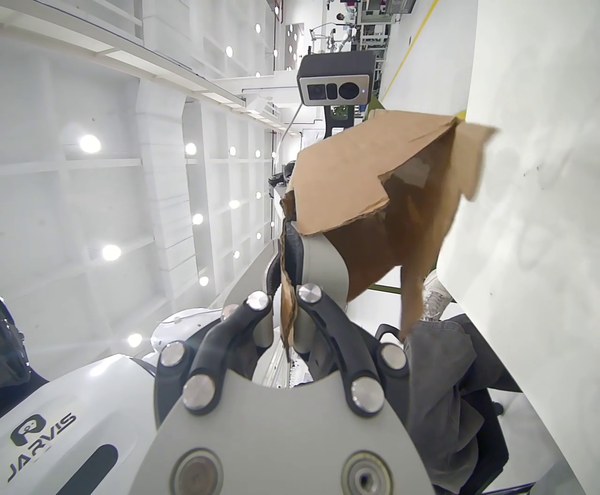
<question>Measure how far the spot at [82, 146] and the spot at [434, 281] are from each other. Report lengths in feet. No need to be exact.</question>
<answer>14</answer>
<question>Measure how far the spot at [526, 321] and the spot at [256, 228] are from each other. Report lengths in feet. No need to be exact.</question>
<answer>20</answer>
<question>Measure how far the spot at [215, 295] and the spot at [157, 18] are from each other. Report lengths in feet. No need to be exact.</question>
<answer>17</answer>
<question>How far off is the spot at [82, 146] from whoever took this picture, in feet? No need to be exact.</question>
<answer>10</answer>
